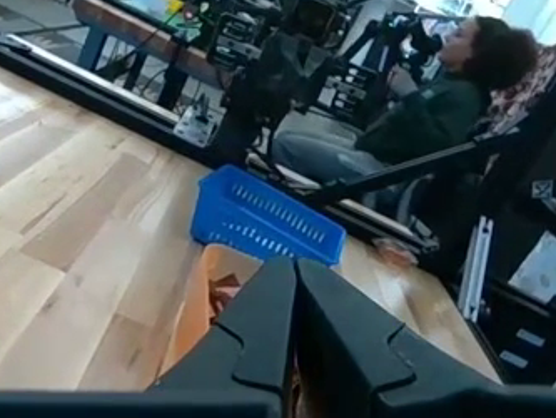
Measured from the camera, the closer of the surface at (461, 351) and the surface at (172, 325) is the surface at (172, 325).
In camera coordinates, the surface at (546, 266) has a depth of three thousand twenty-seven millimetres.
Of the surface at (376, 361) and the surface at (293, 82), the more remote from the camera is the surface at (293, 82).
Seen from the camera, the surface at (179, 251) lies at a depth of five hundred seven millimetres.
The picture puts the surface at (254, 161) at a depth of eight hundred two millimetres.
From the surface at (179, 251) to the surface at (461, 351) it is three hundred forty-four millimetres.
